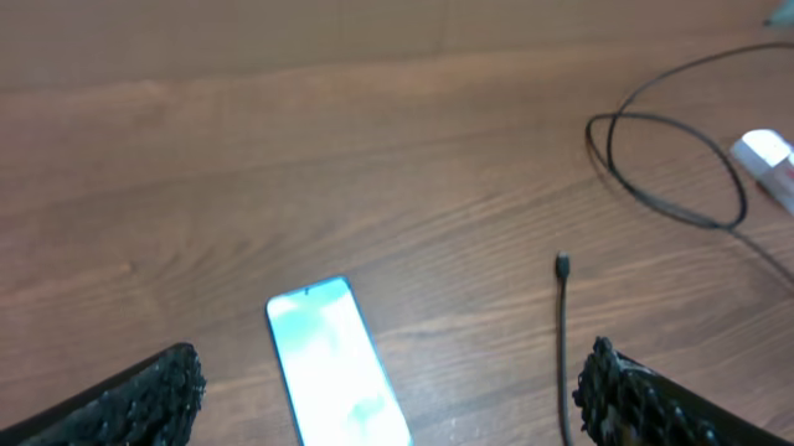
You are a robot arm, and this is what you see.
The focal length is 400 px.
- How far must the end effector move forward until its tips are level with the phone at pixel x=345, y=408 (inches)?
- 5.7 inches
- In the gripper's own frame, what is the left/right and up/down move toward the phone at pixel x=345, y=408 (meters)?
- left 0.040 meters; down 0.192 meters
